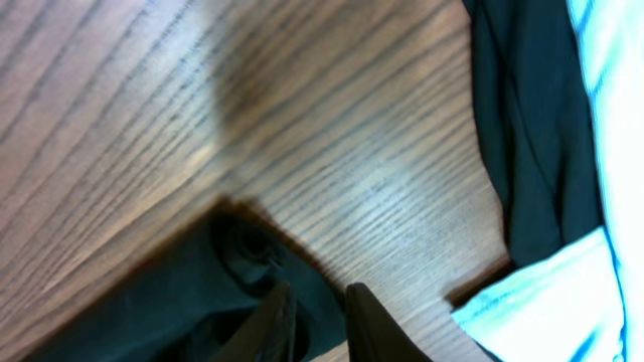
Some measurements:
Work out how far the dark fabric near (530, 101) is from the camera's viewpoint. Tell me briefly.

I'd estimate 13.4 cm.

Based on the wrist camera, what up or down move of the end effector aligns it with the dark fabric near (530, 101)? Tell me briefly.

Looks like 4.5 cm up.

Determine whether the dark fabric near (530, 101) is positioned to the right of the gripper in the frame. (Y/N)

Y

